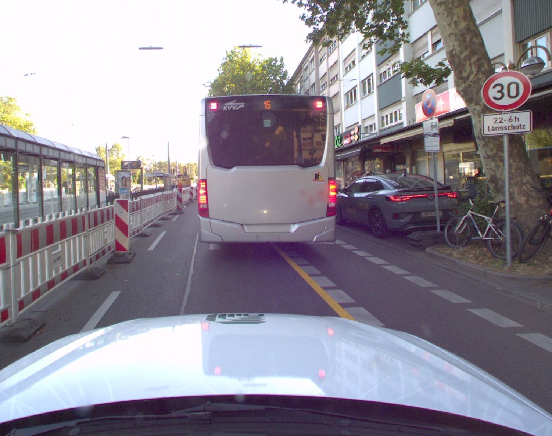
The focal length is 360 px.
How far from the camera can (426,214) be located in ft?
28.9

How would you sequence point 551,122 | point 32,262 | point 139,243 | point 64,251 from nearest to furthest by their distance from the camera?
point 32,262 → point 64,251 → point 139,243 → point 551,122

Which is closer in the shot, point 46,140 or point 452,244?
point 452,244

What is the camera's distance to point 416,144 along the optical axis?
65.1 feet

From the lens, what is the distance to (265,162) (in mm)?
6344

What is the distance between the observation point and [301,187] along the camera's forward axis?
6463mm

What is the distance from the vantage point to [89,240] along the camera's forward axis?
18.5 feet

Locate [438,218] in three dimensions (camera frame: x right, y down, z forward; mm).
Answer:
(3405, -42, 8232)

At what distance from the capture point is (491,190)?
6.40 metres

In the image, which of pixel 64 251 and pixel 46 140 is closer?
pixel 64 251

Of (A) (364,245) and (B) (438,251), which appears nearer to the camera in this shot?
(B) (438,251)

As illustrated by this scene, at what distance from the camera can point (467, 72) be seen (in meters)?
6.31

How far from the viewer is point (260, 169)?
6.30m

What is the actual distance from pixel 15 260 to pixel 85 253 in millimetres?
2119

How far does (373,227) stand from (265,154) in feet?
15.1

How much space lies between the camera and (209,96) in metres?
6.18

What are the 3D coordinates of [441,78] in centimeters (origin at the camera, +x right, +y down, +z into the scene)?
(320, -273, 723)

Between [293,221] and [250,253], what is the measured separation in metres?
1.12

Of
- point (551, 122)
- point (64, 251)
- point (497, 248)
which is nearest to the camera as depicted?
point (64, 251)

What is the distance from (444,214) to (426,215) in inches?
17.3

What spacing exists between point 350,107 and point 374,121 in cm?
450

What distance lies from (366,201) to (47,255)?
782 cm

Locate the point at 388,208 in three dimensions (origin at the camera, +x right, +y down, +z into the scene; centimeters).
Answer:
(262, -27, 899)
